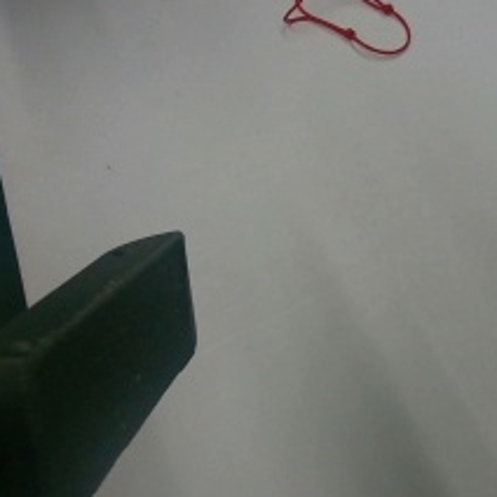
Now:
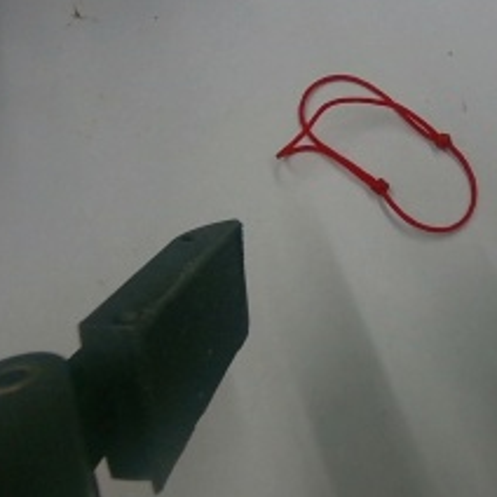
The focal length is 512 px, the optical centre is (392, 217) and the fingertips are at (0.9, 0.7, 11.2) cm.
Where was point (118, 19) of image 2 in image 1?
out of view
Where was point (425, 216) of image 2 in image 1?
[379, 44]
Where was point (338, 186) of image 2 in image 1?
[323, 38]
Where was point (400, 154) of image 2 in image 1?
[361, 18]
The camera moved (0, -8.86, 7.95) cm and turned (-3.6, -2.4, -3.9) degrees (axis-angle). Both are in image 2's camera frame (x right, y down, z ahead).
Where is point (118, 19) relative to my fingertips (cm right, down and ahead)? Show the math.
In image 1: out of view, so can't triangulate
Estimated depth ≈ 17.5 cm
Right of the camera = (x - centre x) × depth / focal length = (118 - 392) × 17.5 / 512 = -9.4 cm
Down from the camera = (y - centre y) × depth / focal length = (19 - 217) × 17.5 / 512 = -6.8 cm
Offset = (right, down, depth) - fingertips = (-9.4, -6.8, 17.5) - (0.9, 0.7, 11.2) = (-10.3, -7.5, 6.3) cm
Between the fingers? no
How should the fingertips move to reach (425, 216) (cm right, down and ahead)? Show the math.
In image 1: (379, 44)
Lens distortion: small
Corrected for the turn = (379, 44) rotated by (3.6, 2.4, 3.9) degrees = (414, 8)
Parallax in y = 8 - 216 = -208 px
Pixels from centre = 8 - 217 = -209 px
Depth = (focal length × move down - pixels from centre × move ahead) / parallax = (512 × (-8.86) - (-209) × 7.95) / (-208) = (-4536.32 - (-1661.55)) / (-208) = -2874.77 / (-208) = 13.8 cm
Right of the camera = (x - centre x) × depth / focal length = (425 - 392) × 13.8 / 512 = 0.9 cm
Down from the camera = (y - centre y) × depth / focal length = (216 - 217) × 13.8 / 512 = 0.0 cm
Offset = (right, down, depth) - fingertips = (0.9, 0.0, 13.8) - (0.9, 0.7, 11.2) = (0.0, -0.7, 2.6) cm
Between the fingers? no
